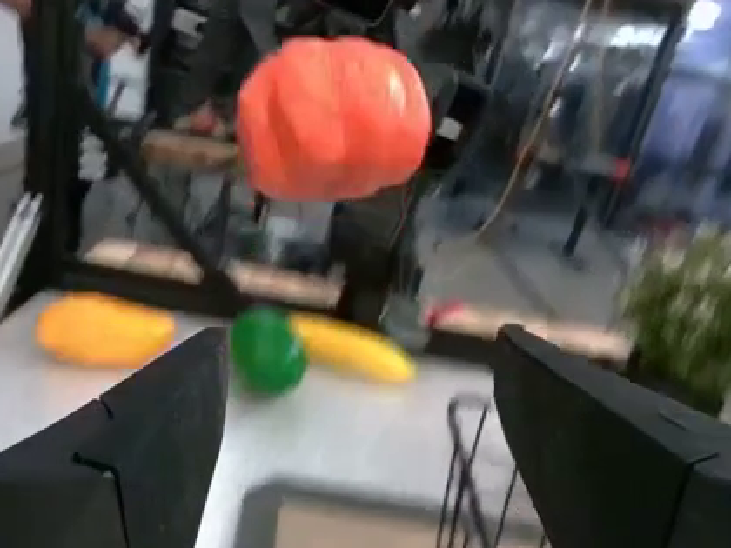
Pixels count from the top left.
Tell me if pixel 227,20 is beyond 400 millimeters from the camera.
No.

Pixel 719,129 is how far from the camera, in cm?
Approximately 456.3 centimeters.

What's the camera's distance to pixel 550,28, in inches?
Around 172.1 inches.

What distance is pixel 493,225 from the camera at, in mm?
4585 millimeters or so.

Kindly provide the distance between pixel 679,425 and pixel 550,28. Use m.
Estimated: 4.894 meters.

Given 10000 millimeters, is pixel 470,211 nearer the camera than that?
Yes.

